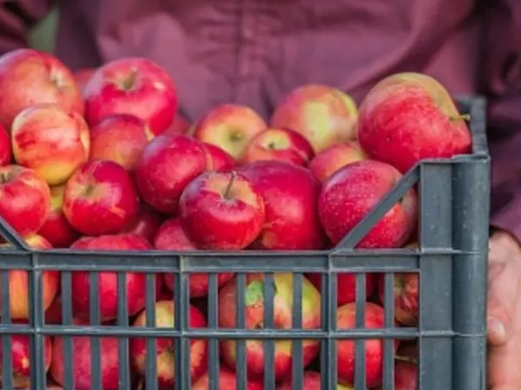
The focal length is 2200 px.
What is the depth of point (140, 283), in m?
1.429
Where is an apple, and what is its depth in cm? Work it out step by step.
Pixel: (411, 121)
Edges: (360, 113), (469, 131)
Span in the image = sqrt((469 - 360)^2 + (131 - 113)^2) = 110 px
Real span: about 7.6 cm
Distance from the camera = focal length * real span / span in the image = 2200 * 7.6 / 110 = 152.0 cm
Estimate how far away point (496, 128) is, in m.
1.757
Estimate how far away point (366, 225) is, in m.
1.393
